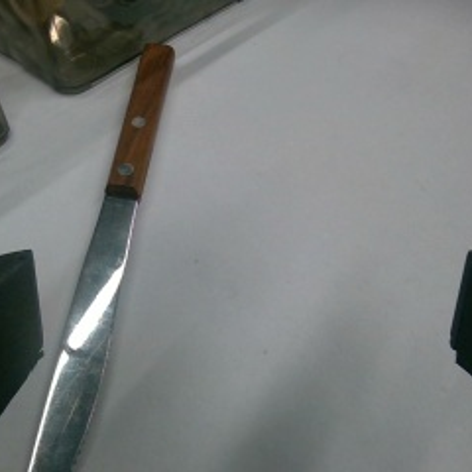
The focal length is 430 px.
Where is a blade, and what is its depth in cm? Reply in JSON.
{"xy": [79, 364], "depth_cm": 12.9}
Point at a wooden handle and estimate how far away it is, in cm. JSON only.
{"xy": [128, 170], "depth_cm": 16.5}
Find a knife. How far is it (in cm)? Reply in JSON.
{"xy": [85, 339], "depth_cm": 13.3}
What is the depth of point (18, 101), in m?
0.199
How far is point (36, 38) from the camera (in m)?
0.187
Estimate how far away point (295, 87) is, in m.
0.219
